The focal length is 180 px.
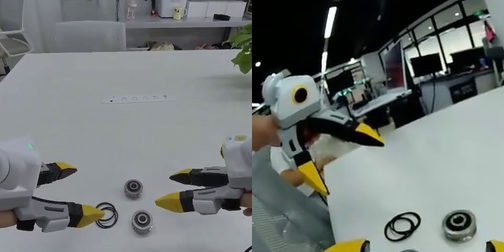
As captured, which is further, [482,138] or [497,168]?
[482,138]

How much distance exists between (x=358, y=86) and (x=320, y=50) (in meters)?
1.351

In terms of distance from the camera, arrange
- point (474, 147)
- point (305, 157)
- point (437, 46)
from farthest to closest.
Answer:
1. point (437, 46)
2. point (474, 147)
3. point (305, 157)

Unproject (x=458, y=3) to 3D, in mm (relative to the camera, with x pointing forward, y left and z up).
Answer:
(2770, -1338, 2507)

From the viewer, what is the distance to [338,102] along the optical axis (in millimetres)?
3517

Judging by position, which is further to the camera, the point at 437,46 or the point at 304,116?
the point at 437,46

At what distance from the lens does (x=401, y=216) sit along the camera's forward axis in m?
0.253

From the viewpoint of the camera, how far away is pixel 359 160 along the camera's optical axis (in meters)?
0.542

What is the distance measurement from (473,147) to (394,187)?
0.196 m

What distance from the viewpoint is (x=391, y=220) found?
0.248 metres

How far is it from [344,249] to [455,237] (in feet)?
0.482

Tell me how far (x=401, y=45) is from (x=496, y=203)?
2.319 ft

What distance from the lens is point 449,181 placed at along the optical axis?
28.6 centimetres

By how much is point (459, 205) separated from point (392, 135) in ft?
1.452

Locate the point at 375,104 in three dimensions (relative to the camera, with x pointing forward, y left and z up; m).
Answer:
(0.823, 0.012, 0.098)

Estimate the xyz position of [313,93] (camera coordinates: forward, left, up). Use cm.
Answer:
(27.3, 10.2, 5.2)

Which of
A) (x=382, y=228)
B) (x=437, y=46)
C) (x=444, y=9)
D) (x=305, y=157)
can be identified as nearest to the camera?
(x=305, y=157)

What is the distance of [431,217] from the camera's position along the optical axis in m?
0.225

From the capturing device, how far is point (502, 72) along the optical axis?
76.87 inches

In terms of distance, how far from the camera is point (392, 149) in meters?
0.520

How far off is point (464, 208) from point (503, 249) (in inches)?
6.62

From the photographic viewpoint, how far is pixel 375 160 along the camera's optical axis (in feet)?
1.603

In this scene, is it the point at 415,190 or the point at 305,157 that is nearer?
the point at 305,157
